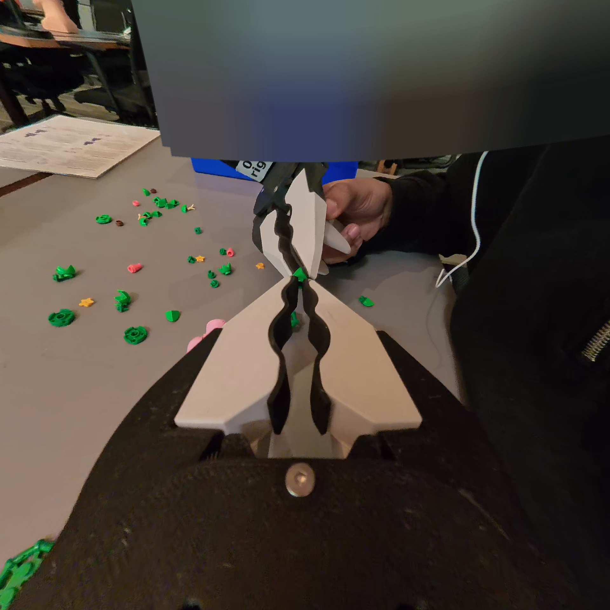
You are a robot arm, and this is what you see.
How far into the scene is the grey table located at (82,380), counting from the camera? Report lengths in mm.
The range from the camera to the grey table located at (82,380) is 181 millimetres.
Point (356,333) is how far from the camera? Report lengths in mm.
Relative to the camera, point (356,333) sits at a depth of 93 millimetres.
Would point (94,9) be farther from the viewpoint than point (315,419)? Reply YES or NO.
YES
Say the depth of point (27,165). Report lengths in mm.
Measured from the camera, point (27,165) is 382 millimetres away.
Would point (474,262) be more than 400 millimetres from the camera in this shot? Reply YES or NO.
NO
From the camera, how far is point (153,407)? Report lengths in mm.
Measured from the camera, point (153,407) is 68 millimetres away.
